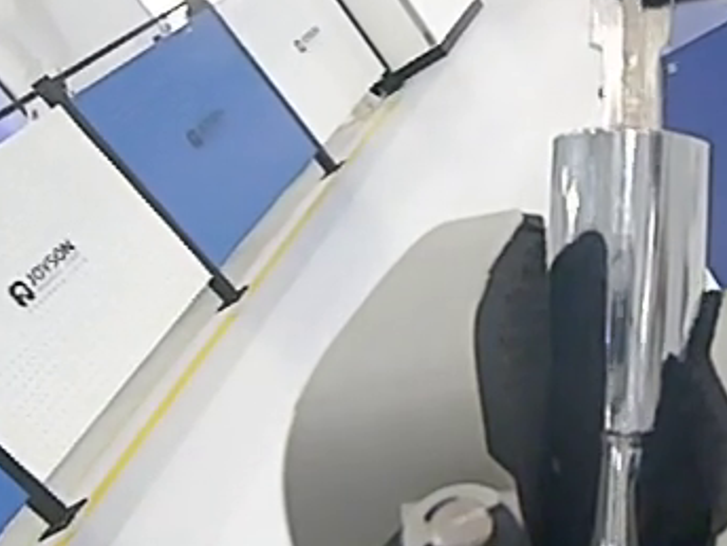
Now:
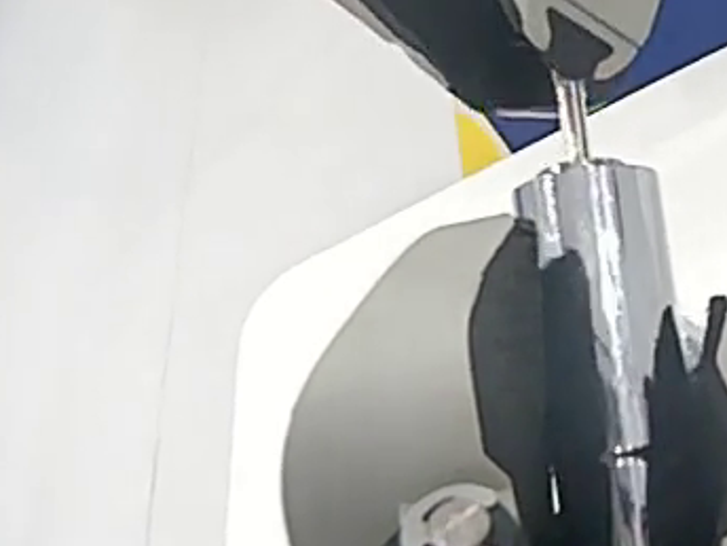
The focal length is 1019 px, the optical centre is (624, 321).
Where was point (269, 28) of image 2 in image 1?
hidden
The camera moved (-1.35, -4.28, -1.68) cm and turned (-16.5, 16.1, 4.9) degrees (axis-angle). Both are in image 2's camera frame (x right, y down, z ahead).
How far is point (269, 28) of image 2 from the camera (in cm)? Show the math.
Match in image 1: hidden, so can't triangulate
Estimated depth ≈ 225.2 cm
